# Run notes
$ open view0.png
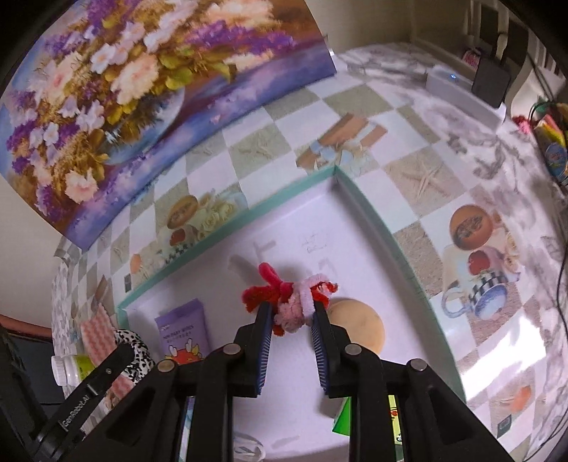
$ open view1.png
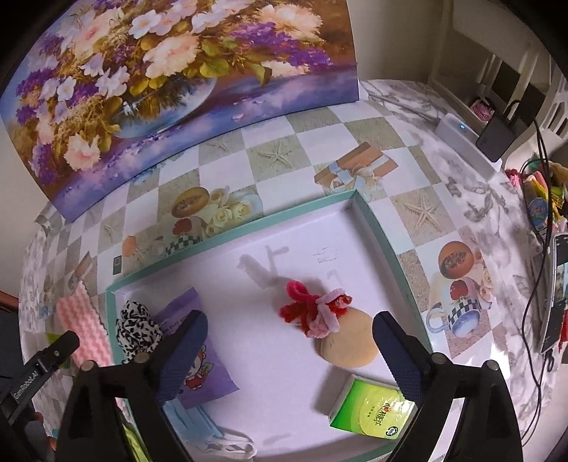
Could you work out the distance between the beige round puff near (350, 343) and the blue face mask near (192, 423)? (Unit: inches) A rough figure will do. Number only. 6
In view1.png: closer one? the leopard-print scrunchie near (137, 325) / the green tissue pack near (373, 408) green tissue pack
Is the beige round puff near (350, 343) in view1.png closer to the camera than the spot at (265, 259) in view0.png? yes
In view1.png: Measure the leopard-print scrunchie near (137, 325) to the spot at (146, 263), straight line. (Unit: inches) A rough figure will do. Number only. 3
